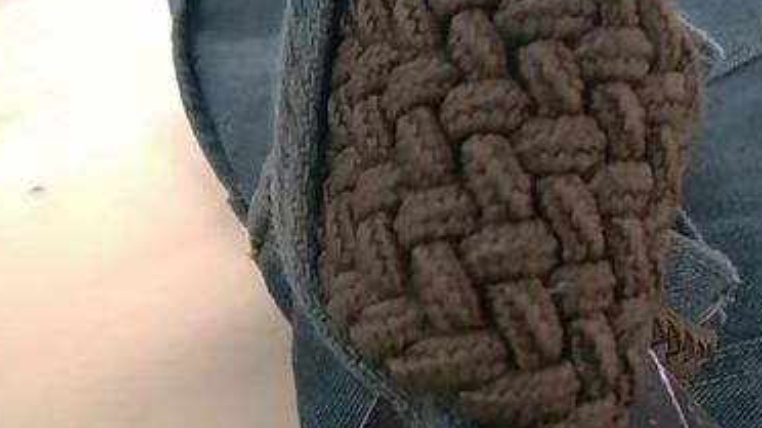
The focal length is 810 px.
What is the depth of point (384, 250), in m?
0.07
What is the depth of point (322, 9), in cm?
7.2
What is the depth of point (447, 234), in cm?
6.5
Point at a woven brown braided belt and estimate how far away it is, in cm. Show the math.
Position in the image: (515, 76)
Opposite edges: (331, 142), (674, 212)
Apparent size = sqrt((674 - 331)**2 + (212 - 142)**2) = 350 px
True size ~ 3.0 cm
Depth = focal length * true size / apparent size = 810 * 3.0 / 350 = 6.9 cm
